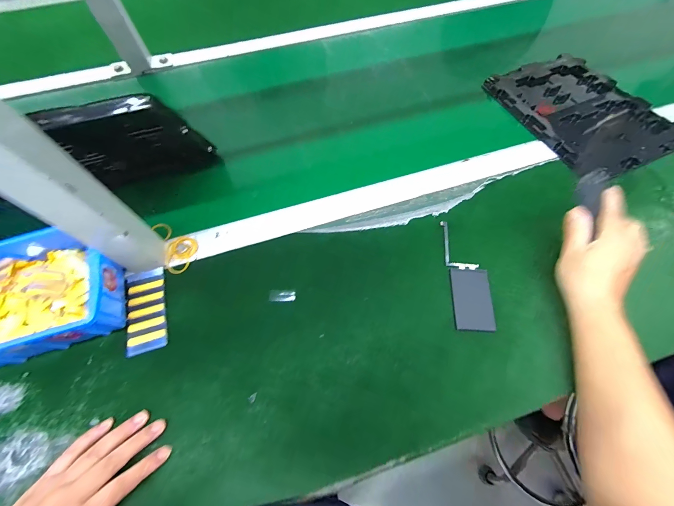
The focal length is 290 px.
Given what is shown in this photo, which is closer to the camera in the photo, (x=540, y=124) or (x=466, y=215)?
(x=466, y=215)

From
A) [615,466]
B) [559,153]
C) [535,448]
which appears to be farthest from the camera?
[535,448]

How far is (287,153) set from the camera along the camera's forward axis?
52.1 cm

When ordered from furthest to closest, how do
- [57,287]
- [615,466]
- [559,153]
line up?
[559,153], [57,287], [615,466]

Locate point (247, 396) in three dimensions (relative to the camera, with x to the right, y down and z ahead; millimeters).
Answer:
(-101, 161, 325)

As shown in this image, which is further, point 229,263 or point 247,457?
point 229,263

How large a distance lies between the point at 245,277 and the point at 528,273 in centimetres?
37.4

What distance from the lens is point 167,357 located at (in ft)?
1.132

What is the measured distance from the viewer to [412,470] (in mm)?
930

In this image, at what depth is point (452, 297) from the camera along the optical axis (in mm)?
368

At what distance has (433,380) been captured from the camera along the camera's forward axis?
0.331m

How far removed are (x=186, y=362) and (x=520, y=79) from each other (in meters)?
0.739

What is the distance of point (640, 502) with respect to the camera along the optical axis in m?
0.256

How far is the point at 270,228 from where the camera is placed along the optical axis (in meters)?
0.420

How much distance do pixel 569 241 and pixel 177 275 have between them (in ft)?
1.592

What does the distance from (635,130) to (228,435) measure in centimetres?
75.9

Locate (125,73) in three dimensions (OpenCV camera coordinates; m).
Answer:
(-0.430, -0.364, 0.587)

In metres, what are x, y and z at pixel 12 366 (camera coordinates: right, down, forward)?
(-0.382, 0.133, 0.340)

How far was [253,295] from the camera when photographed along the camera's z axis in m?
0.373

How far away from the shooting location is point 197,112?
528mm

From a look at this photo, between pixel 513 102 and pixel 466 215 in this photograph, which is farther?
pixel 513 102

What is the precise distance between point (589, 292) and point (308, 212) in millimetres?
352

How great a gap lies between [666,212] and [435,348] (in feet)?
1.372
